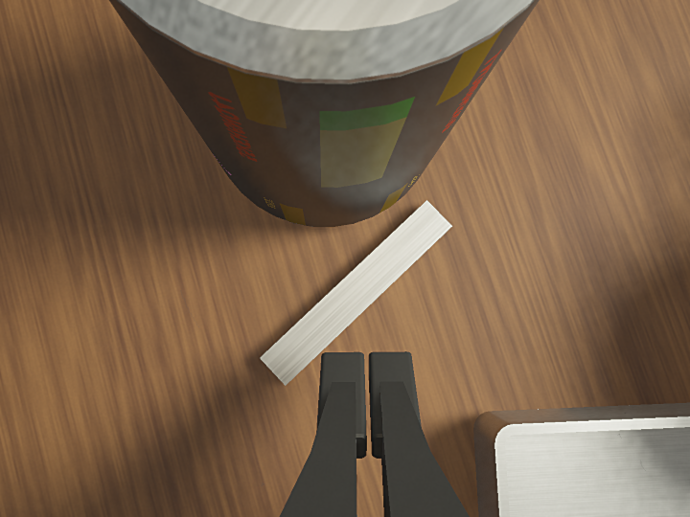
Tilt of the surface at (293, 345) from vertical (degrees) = 90
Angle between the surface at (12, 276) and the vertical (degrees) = 90
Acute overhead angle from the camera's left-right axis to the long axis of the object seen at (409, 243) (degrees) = 43
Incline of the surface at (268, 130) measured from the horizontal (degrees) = 90
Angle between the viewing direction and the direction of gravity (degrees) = 7
